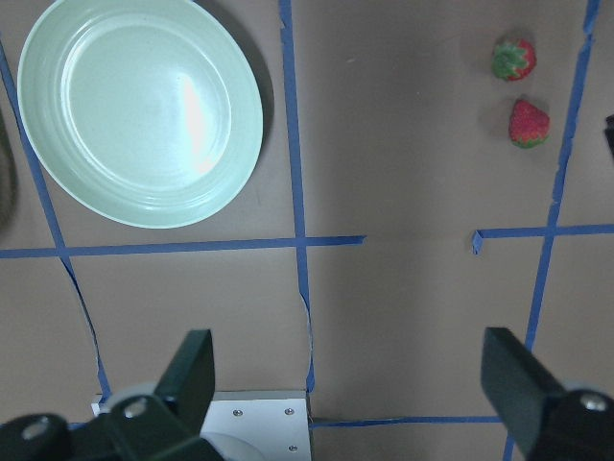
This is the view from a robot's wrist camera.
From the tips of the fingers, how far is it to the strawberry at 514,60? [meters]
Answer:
0.278 m
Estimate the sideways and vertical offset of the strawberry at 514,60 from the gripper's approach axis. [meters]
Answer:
right: 0.134 m, up: 0.126 m
